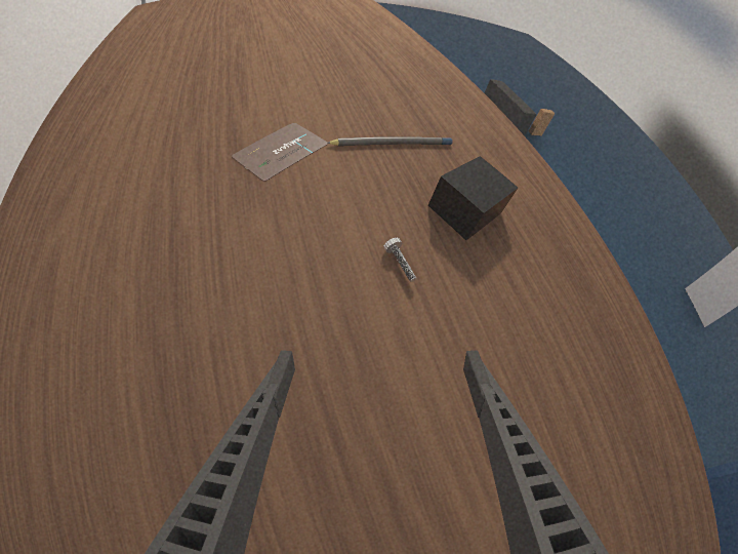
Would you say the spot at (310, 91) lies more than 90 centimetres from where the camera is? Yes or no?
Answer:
no
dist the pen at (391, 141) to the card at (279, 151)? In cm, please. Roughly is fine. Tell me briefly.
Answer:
Best guess: 12 centimetres.
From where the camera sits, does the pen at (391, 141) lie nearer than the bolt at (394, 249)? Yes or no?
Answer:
no
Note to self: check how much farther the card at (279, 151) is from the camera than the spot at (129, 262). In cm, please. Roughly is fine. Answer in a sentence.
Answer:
It's 9 centimetres deeper.
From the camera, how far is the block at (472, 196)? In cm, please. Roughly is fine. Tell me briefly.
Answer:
Looks like 27 centimetres.
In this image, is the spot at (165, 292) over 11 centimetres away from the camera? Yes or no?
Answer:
yes
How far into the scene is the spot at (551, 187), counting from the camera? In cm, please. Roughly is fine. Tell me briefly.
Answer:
Maybe 37 centimetres.
